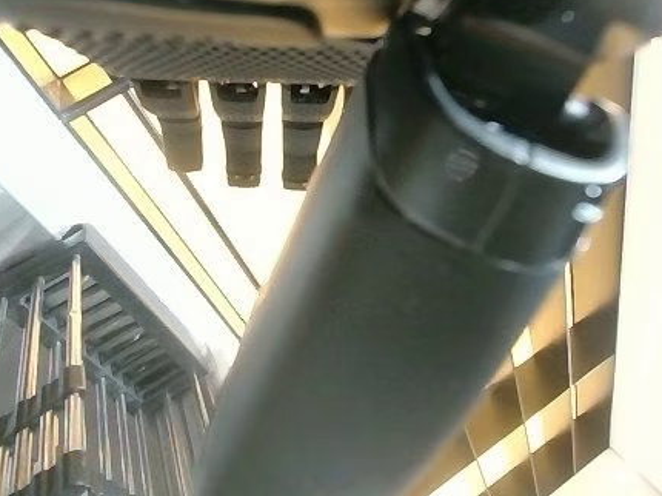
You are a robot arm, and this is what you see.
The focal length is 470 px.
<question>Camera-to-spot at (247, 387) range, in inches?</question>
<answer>Maybe 3.0 in.</answer>
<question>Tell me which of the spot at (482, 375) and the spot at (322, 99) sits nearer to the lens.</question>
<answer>The spot at (482, 375), it seems.</answer>
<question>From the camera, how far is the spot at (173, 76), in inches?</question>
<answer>Roughly 3.2 in.</answer>
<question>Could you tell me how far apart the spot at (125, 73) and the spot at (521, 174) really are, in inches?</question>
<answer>~2.6 in</answer>
